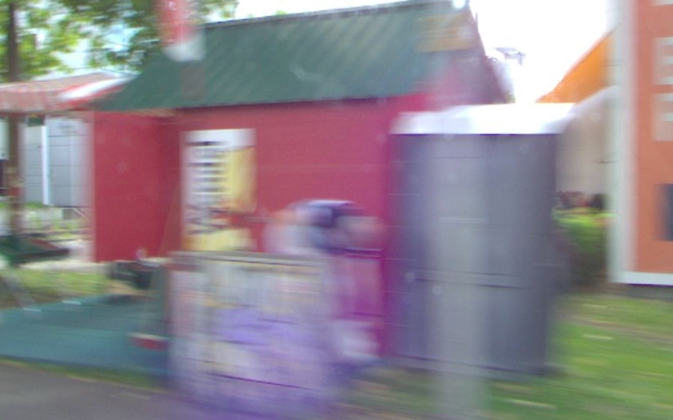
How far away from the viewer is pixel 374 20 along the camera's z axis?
24.4ft

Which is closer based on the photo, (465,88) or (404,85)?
(465,88)

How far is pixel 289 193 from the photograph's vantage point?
21.9 ft

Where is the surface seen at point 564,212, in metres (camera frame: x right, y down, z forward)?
(1.92, 0.02, 6.50)

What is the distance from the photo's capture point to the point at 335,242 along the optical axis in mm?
5779

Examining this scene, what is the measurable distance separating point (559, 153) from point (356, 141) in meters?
1.63

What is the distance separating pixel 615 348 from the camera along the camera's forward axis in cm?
752

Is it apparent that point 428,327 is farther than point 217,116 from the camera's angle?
No

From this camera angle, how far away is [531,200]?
5.85 m

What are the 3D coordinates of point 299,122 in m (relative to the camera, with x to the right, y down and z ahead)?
(-0.30, -0.71, 6.64)

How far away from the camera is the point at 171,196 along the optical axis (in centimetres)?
741

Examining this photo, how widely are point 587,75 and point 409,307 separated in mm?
17121

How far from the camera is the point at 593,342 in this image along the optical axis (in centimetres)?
775

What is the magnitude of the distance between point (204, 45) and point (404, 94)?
9.74ft

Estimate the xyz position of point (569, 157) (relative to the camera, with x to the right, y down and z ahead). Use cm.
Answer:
(198, -43, 654)

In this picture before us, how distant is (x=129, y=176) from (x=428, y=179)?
8.88 feet

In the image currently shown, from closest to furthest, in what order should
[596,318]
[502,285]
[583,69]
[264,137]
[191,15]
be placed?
[502,285]
[264,137]
[191,15]
[596,318]
[583,69]

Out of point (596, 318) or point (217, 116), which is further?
point (596, 318)

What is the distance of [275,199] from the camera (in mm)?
6753

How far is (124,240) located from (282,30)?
8.30 feet

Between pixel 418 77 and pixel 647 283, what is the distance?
651 cm

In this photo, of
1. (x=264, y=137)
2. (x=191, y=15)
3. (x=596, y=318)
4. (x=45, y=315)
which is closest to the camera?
(x=264, y=137)

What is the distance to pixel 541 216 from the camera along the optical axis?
233 inches
